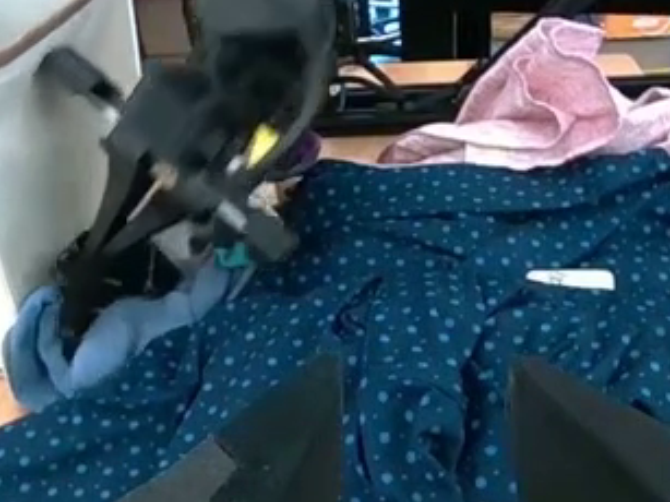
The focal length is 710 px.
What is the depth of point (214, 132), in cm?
36.3
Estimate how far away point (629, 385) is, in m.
0.333
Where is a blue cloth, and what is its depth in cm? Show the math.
Pixel: (46, 378)
Edges: (5, 364), (233, 271)
Size in the image = sqrt((233 - 5)^2 + (364 - 271)^2) = 246 px
Physical size ≈ 15.2 cm
Depth = focal length * physical size / size in the image = 710 * 15.2 / 246 = 43.9 cm
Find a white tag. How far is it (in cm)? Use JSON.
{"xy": [570, 278], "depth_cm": 41.5}
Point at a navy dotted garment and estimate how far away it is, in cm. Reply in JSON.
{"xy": [402, 291], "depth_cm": 38.7}
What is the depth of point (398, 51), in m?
1.034
